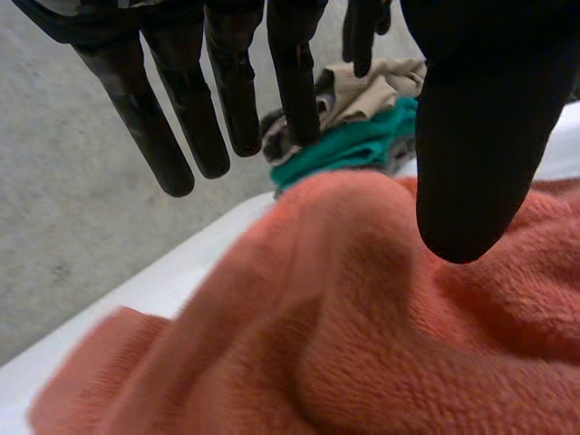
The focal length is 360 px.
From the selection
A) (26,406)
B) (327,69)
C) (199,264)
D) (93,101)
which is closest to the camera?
(26,406)

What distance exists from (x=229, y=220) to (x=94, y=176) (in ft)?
0.840

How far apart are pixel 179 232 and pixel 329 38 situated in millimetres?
975

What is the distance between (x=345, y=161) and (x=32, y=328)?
1.676 ft

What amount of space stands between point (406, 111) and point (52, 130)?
55.5cm

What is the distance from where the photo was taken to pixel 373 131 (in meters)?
0.440

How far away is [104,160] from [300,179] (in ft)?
1.207

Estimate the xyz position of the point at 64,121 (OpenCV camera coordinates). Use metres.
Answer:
(-0.381, -0.167, 0.595)

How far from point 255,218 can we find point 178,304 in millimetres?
264

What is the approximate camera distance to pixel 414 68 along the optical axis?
0.538 metres

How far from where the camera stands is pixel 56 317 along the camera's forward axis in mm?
543

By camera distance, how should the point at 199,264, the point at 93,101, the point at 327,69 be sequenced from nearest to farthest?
the point at 327,69
the point at 199,264
the point at 93,101

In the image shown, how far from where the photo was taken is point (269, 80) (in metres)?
1.033

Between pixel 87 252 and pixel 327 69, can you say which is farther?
pixel 87 252

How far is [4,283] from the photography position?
50.0cm

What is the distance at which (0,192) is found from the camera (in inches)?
20.21

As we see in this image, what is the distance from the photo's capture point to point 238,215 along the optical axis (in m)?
0.744

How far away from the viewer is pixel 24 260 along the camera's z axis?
52.3cm

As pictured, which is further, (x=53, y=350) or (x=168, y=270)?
(x=168, y=270)

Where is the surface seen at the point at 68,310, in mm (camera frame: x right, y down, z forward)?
(-350, 142, 556)

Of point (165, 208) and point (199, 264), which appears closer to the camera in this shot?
point (199, 264)

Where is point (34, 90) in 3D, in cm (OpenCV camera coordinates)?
(-41.2, -21.0, 56.7)

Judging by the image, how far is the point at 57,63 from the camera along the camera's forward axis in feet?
1.968
